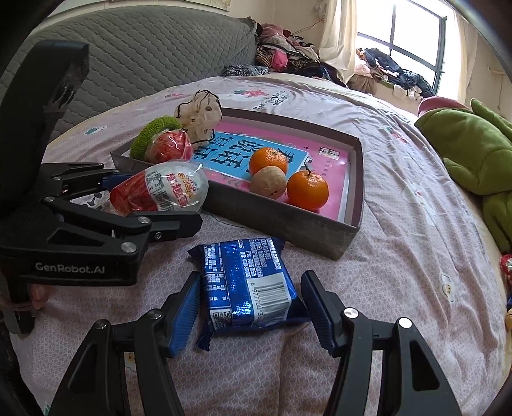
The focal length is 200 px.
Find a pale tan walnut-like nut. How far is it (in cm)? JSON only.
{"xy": [269, 182], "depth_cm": 16.1}
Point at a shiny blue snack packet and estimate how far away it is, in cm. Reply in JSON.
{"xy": [249, 292], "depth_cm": 10.0}
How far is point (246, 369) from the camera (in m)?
0.089
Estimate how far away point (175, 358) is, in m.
0.090
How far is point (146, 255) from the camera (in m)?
0.132
